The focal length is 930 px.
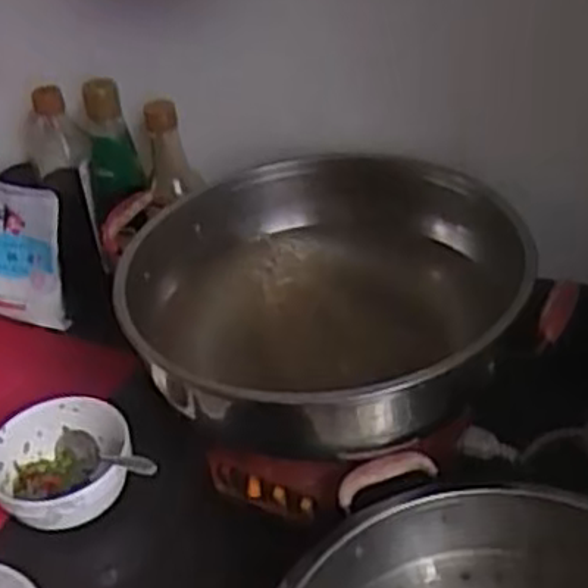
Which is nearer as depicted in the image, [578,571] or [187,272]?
[578,571]

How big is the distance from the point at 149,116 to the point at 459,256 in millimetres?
303

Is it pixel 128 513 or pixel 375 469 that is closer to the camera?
pixel 375 469

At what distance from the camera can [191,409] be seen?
0.73 metres

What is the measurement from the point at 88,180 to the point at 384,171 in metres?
0.29

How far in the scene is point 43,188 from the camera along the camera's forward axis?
920 millimetres

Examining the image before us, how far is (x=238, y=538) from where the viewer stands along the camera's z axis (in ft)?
2.85

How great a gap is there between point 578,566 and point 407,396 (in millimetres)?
204

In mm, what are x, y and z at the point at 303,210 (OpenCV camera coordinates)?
(9, -76, 851)

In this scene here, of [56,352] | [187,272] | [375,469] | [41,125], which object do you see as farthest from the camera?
[56,352]

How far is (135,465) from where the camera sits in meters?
0.75

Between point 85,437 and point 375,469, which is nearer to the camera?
point 375,469

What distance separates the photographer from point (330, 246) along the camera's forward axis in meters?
0.85

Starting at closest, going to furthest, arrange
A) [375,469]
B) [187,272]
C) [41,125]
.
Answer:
[375,469] < [187,272] < [41,125]

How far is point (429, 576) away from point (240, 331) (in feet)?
0.82

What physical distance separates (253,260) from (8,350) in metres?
0.31

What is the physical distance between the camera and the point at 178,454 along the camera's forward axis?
0.93 m

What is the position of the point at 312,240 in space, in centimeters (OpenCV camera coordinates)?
(1.7, -5.0, 85.7)

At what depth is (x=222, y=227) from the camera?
83.9 centimetres

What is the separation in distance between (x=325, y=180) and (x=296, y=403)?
0.26 metres

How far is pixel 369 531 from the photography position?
702mm

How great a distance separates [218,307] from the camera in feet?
2.64

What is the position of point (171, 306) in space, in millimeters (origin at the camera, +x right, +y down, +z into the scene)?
(-104, 10, 792)
